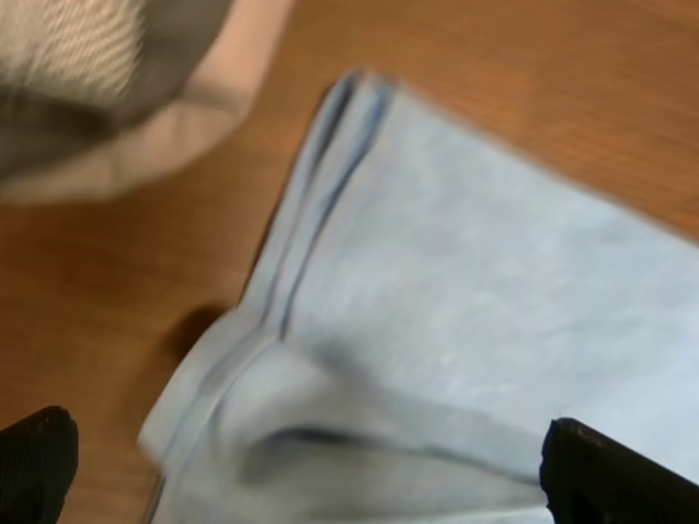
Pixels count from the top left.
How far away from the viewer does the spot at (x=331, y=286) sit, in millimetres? 174 millimetres.
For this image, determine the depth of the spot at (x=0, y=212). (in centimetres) 15.0 centimetres.
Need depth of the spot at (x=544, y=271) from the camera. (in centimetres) 19.4 centimetres.
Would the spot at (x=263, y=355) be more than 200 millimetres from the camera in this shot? No.
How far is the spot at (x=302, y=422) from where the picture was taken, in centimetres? 17.1 centimetres.
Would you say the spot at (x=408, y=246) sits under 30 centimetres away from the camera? Yes.
